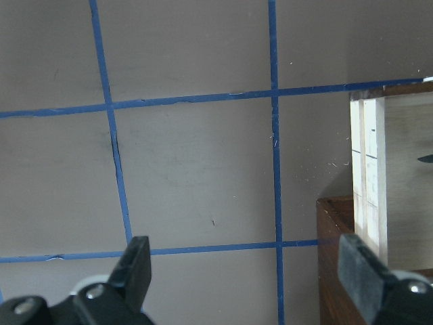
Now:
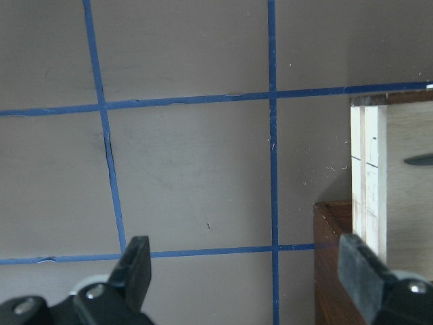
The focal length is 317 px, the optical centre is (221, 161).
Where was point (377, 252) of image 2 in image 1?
[378, 243]
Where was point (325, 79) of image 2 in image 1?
[325, 77]
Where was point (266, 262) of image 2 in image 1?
[271, 258]
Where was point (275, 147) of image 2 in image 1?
[277, 144]
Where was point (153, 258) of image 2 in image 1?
[159, 256]
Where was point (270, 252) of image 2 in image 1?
[274, 249]
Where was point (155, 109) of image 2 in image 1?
[161, 108]
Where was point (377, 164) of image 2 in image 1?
[376, 155]
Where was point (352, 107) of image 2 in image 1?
[352, 102]
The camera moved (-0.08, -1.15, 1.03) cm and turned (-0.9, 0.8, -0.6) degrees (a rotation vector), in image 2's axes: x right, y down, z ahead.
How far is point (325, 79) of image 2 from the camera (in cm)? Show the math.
In image 1: (325, 77)
Lens distortion: small
Without the rotation = (325, 77) rotated by (0.9, -0.8, 0.6) degrees = (321, 73)
Disparity in y = 73 − 79 = -6 px, too small to triangulate
Depth ≈ 43.1 cm
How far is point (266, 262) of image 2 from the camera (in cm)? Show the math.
In image 1: (271, 258)
Lens distortion: small
Without the rotation = (271, 258) rotated by (0.9, -0.8, 0.6) degrees = (265, 253)
Disparity in y = 253 − 262 = -9 px, too small to triangulate
Depth ≈ 50.2 cm
